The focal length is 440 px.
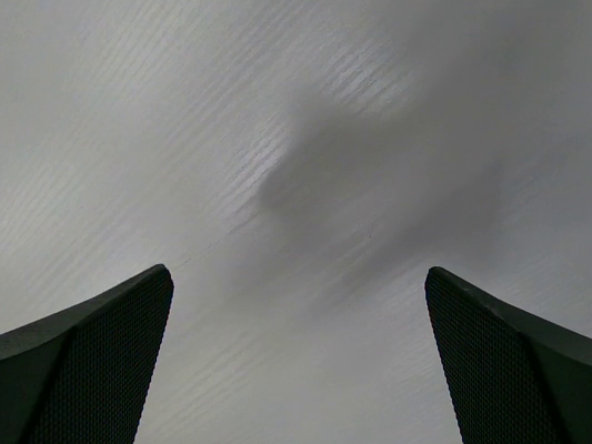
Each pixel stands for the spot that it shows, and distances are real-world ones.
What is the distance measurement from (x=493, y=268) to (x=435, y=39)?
3.56 inches

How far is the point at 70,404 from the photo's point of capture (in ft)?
0.290

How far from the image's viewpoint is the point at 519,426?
87 mm

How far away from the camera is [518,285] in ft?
0.565

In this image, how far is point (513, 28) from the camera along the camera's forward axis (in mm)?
143

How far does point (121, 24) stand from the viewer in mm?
176

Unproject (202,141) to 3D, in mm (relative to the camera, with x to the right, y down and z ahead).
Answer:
(-39, -34, 184)

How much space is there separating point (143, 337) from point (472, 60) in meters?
0.141

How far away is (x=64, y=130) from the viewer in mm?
199

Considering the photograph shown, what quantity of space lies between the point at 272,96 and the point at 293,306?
9.4 centimetres

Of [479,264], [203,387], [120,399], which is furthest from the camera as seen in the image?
[203,387]

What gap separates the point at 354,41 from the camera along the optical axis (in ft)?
0.513

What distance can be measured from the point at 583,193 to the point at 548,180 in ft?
0.044

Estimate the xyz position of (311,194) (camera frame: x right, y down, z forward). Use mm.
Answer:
(6, -11, 181)

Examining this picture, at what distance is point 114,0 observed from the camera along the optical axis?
173 mm

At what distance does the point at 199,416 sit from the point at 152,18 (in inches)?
7.92

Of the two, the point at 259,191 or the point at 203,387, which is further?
the point at 203,387

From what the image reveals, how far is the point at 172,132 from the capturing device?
0.612 feet

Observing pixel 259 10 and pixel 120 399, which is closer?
pixel 120 399

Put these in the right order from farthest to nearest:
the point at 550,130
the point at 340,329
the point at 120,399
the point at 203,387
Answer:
the point at 203,387 > the point at 340,329 > the point at 550,130 > the point at 120,399

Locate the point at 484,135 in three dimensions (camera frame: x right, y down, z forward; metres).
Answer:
(0.069, -0.031, 0.156)

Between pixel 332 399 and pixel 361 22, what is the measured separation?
0.170 metres

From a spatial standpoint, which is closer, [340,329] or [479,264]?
[479,264]
